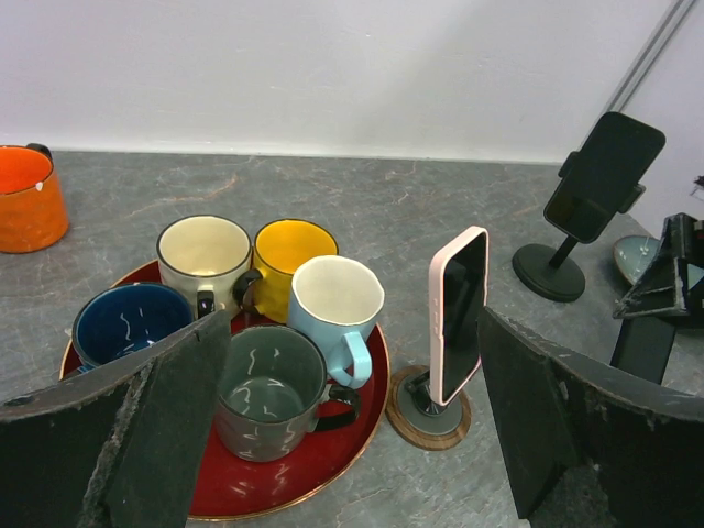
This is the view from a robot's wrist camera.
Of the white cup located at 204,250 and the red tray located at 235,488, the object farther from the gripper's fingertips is the white cup.
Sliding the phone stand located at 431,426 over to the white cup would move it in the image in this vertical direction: up.
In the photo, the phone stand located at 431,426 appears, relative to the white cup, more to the right.
